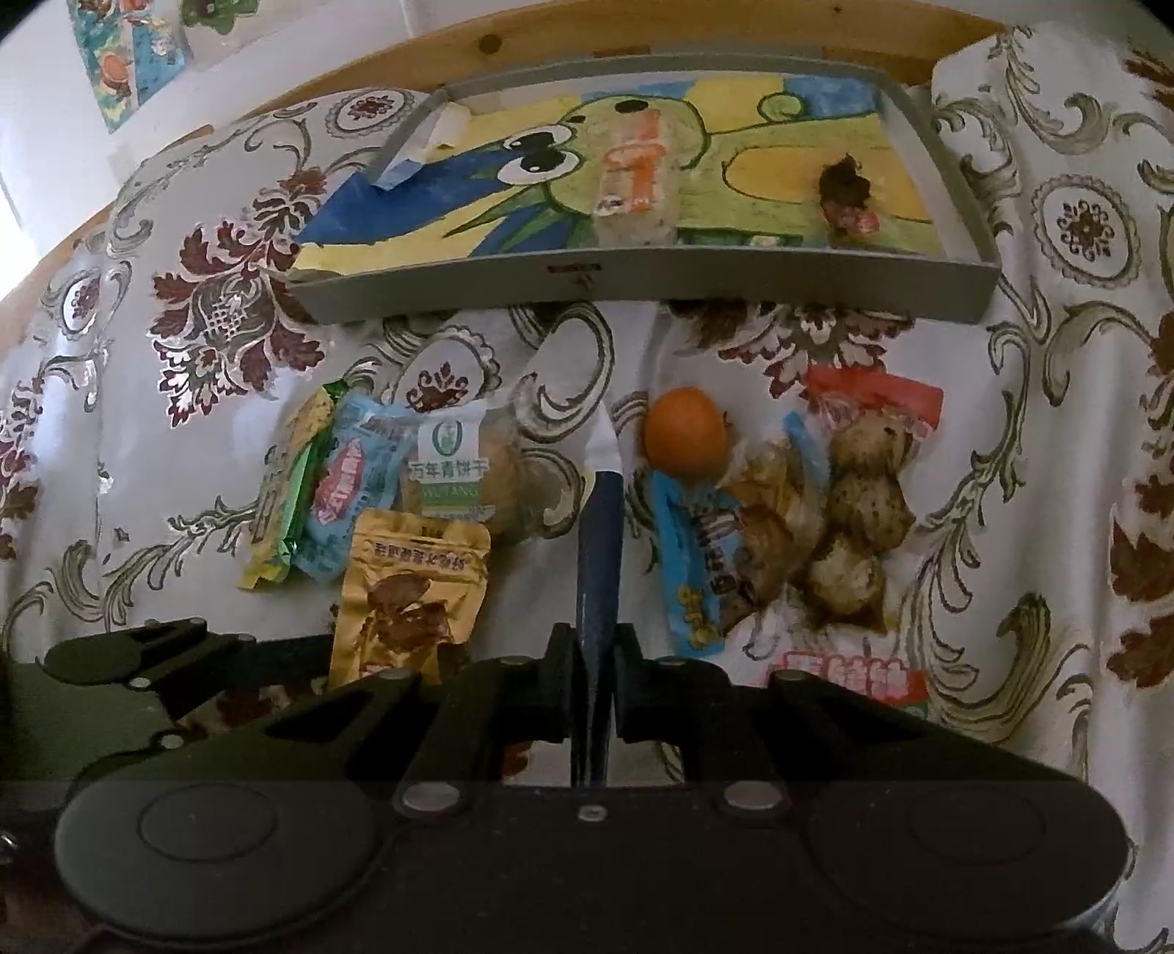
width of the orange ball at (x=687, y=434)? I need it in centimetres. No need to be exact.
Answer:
4 cm
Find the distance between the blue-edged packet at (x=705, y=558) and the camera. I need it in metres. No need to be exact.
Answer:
0.20 m
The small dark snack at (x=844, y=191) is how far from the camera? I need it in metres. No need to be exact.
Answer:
0.23 m
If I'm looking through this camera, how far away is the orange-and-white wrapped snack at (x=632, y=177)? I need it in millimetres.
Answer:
230 mm
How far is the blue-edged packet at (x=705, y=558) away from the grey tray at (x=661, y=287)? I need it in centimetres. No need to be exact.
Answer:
12 cm
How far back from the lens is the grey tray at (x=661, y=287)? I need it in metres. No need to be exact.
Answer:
0.22 m
